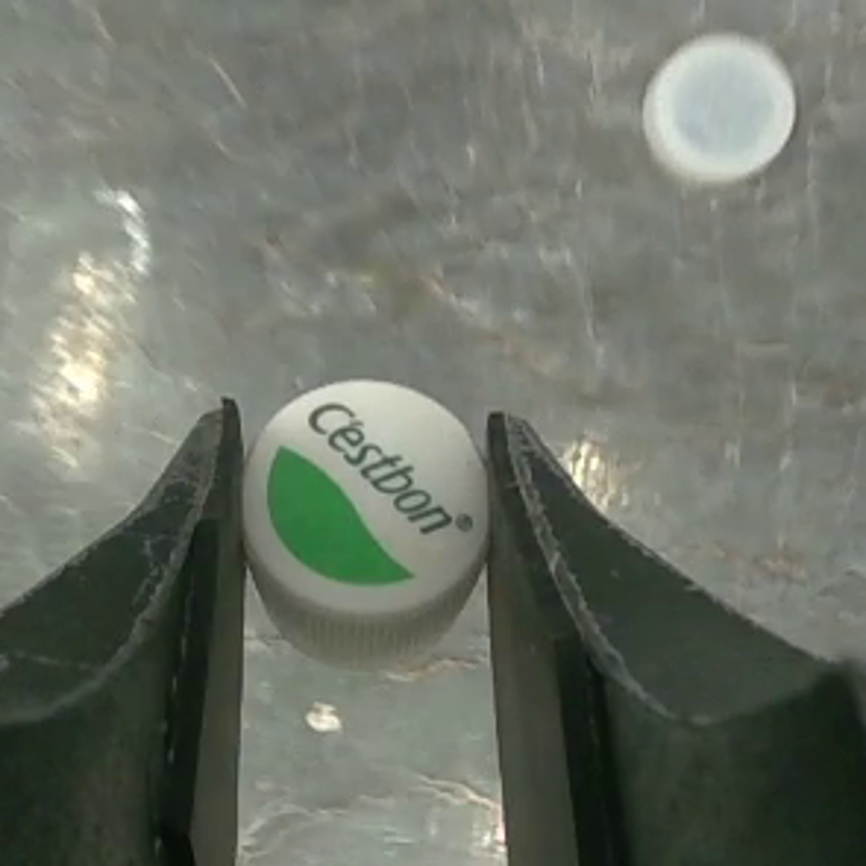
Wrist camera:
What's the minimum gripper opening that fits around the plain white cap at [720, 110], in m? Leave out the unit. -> 0.033
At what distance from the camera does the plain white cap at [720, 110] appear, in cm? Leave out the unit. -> 25.4
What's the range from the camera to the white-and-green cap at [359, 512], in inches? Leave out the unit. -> 4.5
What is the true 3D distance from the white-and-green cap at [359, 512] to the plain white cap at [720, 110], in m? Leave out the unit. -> 0.170
